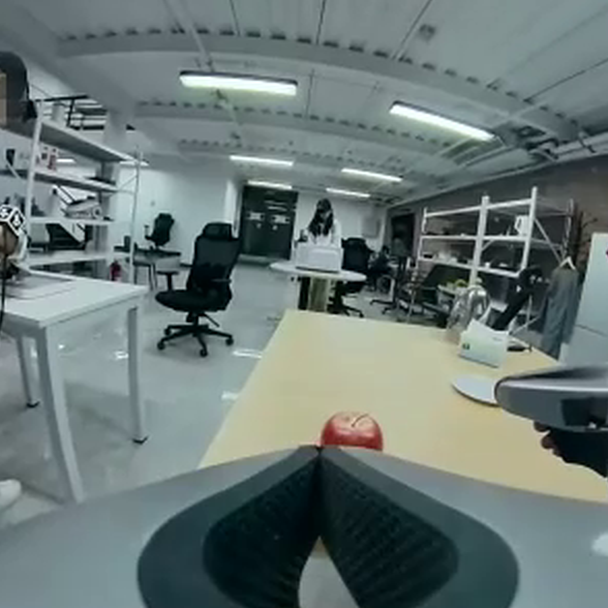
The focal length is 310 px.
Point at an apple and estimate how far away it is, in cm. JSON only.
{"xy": [350, 433], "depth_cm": 34.9}
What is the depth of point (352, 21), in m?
2.007
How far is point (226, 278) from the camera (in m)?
2.742
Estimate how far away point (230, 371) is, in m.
2.302
